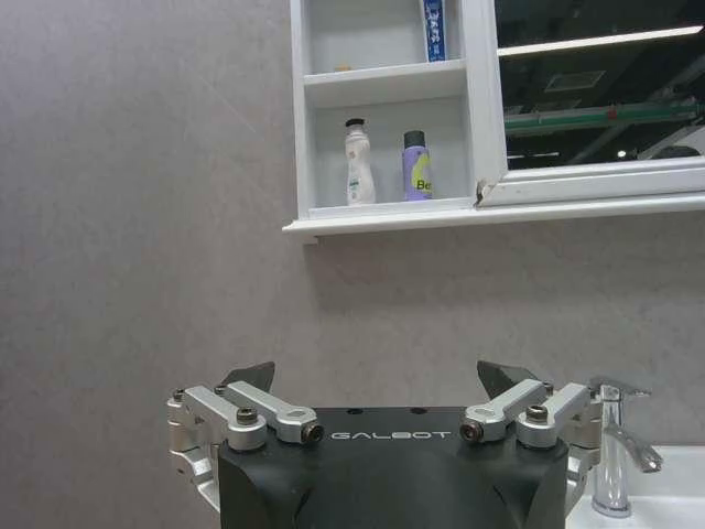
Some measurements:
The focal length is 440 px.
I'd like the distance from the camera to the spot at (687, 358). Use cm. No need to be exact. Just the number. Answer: 69
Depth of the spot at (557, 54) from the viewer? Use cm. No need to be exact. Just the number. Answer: 66
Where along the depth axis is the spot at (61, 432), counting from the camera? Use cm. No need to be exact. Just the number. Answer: 80
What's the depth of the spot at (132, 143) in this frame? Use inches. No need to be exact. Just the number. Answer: 32
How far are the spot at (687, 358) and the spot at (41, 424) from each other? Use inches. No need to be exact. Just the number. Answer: 45
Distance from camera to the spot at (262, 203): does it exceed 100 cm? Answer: no
